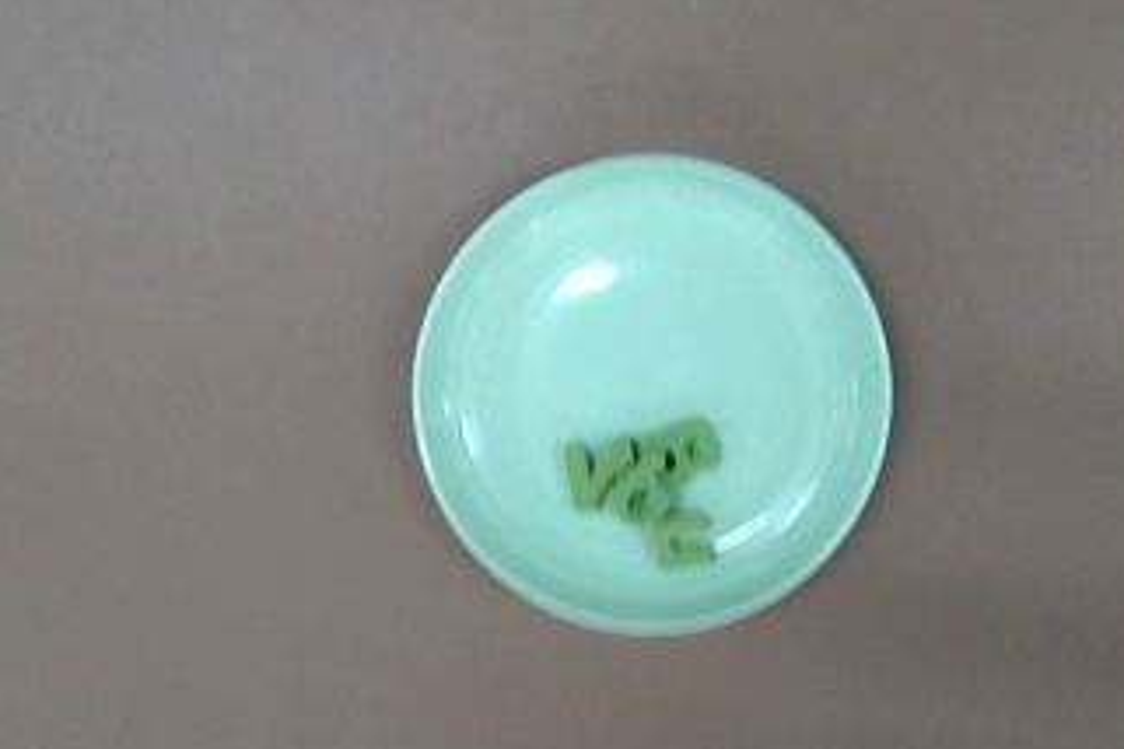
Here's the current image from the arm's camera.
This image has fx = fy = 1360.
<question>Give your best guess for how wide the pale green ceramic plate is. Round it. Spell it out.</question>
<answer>Twenty centimetres</answer>
